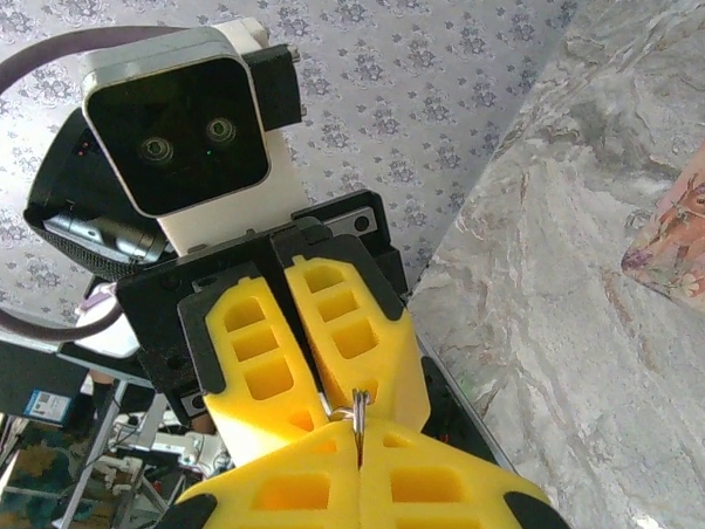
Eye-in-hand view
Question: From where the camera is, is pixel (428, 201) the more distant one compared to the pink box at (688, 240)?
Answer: yes

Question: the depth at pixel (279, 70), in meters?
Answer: approx. 0.13 m

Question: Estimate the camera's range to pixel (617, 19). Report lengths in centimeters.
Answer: approx. 58 cm

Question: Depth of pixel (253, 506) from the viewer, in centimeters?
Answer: approx. 6 cm

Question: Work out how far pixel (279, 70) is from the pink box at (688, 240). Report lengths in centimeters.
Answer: approx. 31 cm

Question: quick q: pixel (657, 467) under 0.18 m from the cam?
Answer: no

